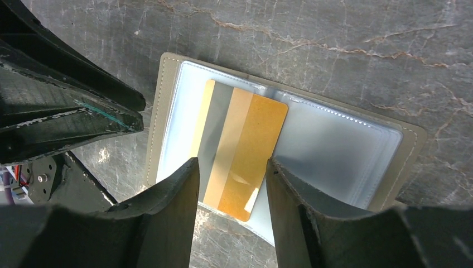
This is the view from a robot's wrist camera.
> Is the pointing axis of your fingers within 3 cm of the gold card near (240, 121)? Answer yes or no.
Yes.
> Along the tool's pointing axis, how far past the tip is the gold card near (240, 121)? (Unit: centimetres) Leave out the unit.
2.0
